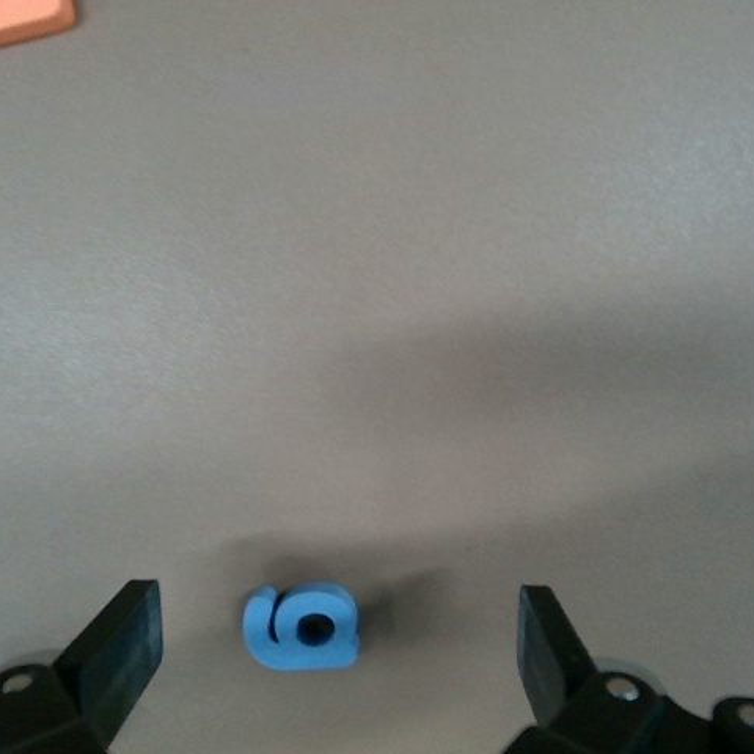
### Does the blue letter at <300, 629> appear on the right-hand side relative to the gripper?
No

